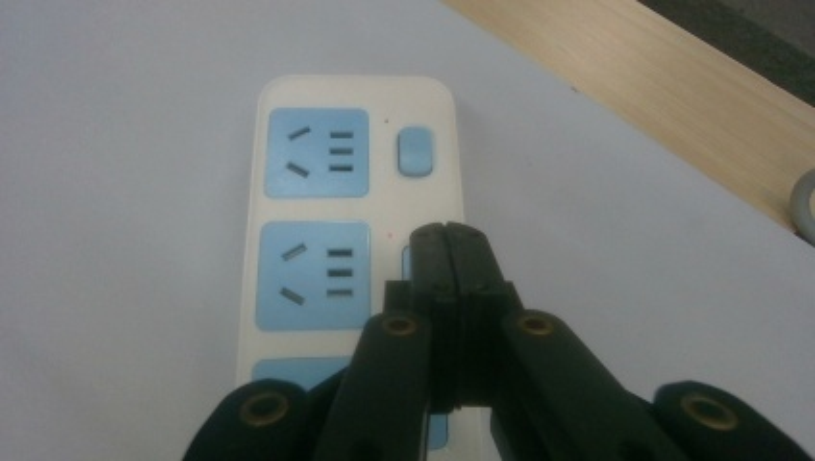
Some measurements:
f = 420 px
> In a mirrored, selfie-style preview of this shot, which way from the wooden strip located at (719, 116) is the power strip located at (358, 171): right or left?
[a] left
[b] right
[b]
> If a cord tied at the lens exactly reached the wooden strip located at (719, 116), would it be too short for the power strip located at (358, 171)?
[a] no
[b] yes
[a]
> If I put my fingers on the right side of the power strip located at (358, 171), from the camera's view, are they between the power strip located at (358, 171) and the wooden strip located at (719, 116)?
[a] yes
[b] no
[a]
